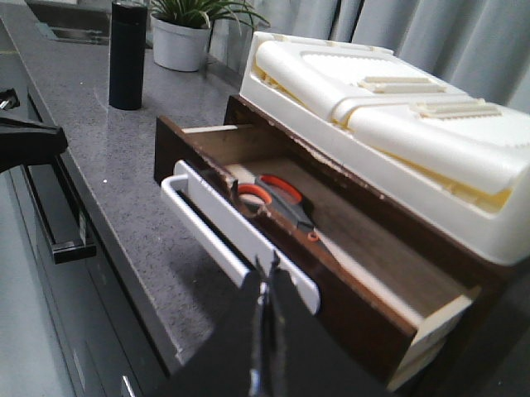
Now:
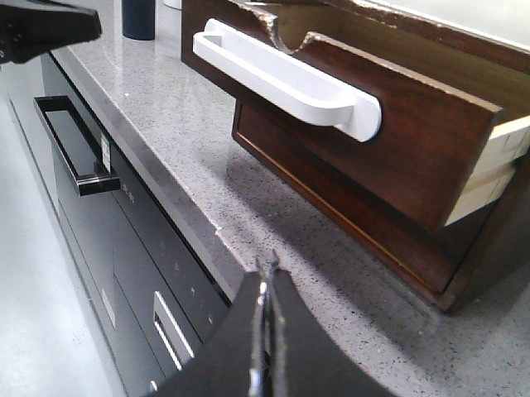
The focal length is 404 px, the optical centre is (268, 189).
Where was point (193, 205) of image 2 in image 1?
[157, 318]
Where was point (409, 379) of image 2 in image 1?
out of view
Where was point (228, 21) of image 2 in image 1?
[195, 166]
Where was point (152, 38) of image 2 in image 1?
[138, 107]
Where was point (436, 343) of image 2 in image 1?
out of view
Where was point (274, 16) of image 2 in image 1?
[234, 179]
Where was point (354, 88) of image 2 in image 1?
[298, 268]
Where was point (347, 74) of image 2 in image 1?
[292, 254]
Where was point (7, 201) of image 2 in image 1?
out of view
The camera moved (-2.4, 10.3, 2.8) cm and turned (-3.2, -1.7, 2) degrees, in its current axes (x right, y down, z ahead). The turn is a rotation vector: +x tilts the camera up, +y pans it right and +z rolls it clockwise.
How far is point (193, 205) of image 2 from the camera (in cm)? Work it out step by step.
Match in image 1: (157, 318)
Lens distortion: small
Corrected for the turn = (157, 318) rotated by (3.2, 1.7, -2) degrees = (176, 296)
Parallax in y = 296 − 205 = 91 px
Pixels from centre = 296 − 189 = 107 px
Depth = (focal length × move down − pixels from centre × move ahead) / parallax = (404 × 10.3 − 107 × 2.8) / 91 = (4161.2 − 299.6) / 91 = 3861.6 / 91 = 42.4 cm
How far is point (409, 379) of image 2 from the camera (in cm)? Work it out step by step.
Match in image 1: out of view, so can't triangulate
Depth ≈ 29.0 cm
